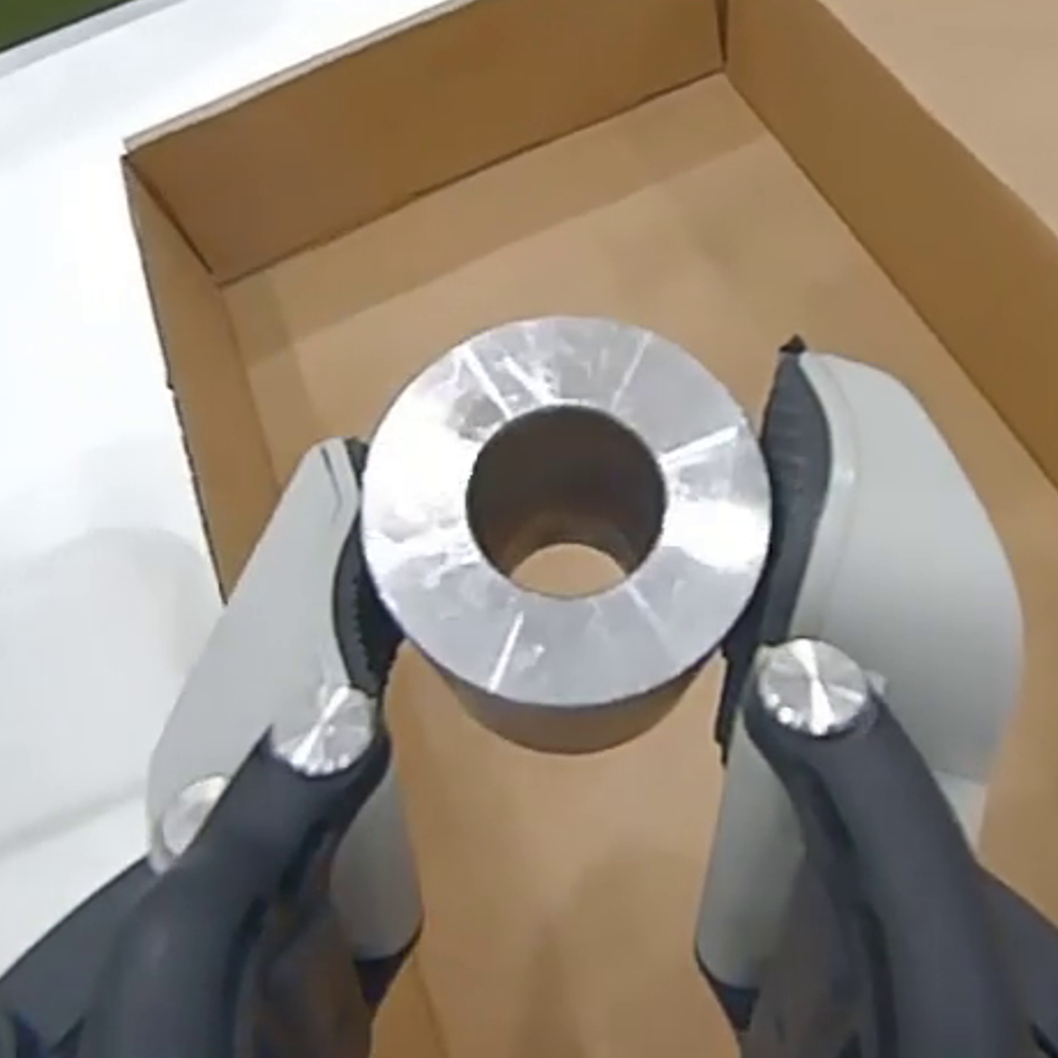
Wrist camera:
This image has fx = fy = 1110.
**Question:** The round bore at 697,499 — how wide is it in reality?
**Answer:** 1.6 inches

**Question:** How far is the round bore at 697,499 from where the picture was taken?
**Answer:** 4.3 inches

